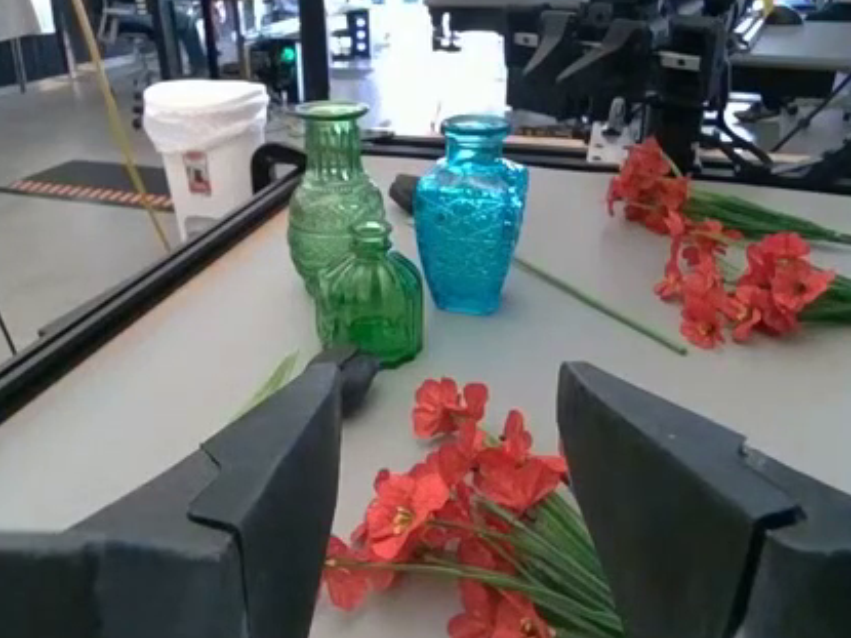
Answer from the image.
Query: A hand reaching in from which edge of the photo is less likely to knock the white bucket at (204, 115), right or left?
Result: right
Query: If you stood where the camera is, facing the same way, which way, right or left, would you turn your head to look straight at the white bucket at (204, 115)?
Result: left
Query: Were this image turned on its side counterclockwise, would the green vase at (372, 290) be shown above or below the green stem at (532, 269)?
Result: below
